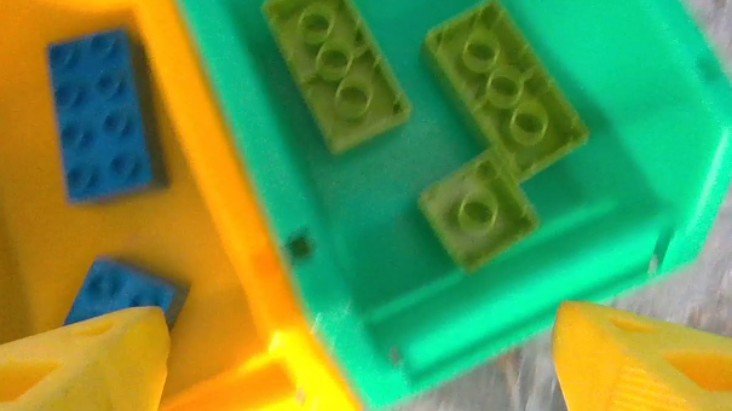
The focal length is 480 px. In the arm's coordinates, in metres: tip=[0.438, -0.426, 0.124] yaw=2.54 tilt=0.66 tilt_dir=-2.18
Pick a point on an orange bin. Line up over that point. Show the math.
Orange bin: at (6, 7)
Where the gripper would land: (356, 319)
Offset right in the image ≈ -0.117 m
Offset up in the image ≈ 0.096 m
Image right, in the arm's axes = (cos(yaw), sin(yaw)) = (cos(2.54), sin(2.54)) = (-0.824, 0.566)
Image up, in the arm's axes = (-sin(yaw), cos(yaw)) = (-0.566, -0.824)
Move = offset right · image right + offset up · image up = -0.117 · (-0.824, 0.566) + 0.096 · (-0.566, -0.824) = (0.042, -0.145) m
New position = tip + move = (0.438, -0.426) + (0.042, -0.145) = (0.480, -0.571) m
Length of the move = √(0.042² + (-0.145)²) = 0.151 m
Lined up to begin with (within 0.02 m)? 0.151 ≥ 0.02, so no
